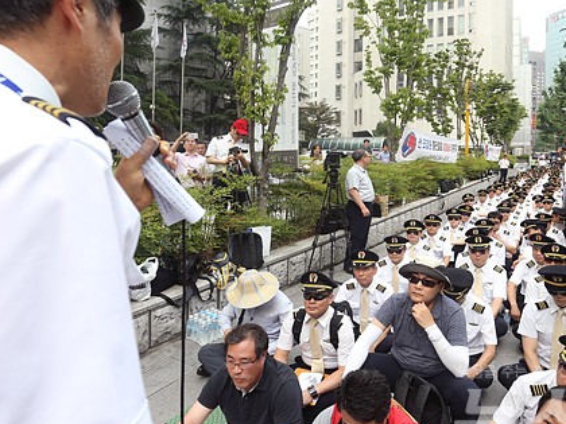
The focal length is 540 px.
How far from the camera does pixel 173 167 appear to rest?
5.05ft

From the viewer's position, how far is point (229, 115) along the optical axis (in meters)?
32.2

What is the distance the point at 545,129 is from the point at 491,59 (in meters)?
12.7

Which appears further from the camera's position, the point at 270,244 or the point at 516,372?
the point at 270,244

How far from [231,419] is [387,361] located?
52.9 inches

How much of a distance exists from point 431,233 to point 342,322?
4.45 meters

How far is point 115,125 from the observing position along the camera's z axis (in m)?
1.18

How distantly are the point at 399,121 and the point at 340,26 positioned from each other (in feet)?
161

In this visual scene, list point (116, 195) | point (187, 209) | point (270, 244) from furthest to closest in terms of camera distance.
point (270, 244) → point (187, 209) → point (116, 195)

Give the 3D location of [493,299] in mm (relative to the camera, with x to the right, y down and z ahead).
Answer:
(2353, 979, 5910)

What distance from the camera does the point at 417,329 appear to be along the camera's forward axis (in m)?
4.15

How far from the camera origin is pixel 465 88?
33.2 meters

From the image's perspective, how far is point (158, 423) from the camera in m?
4.21

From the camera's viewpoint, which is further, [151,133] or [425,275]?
[425,275]

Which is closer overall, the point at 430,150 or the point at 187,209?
the point at 187,209

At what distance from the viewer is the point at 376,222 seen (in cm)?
1137

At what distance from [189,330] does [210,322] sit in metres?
0.24

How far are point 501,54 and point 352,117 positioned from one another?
738 inches

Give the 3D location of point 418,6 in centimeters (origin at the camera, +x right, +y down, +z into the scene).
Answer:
(473, -719, 1871)

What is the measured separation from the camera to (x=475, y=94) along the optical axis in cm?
3528

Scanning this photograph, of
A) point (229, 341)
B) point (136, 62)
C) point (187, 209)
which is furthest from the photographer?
point (136, 62)

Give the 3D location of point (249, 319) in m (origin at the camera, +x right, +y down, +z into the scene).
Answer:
(-0.31, 1.04, 5.28)

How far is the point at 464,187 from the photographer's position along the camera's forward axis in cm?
2124
